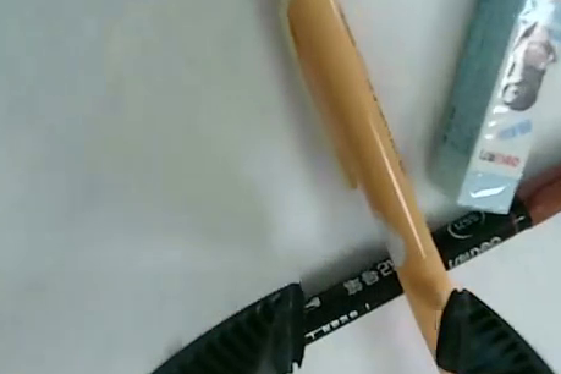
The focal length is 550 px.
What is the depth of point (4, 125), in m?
0.151
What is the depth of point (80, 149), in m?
0.158
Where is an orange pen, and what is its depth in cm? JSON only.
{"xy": [325, 53], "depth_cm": 14.2}
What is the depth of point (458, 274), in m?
0.189
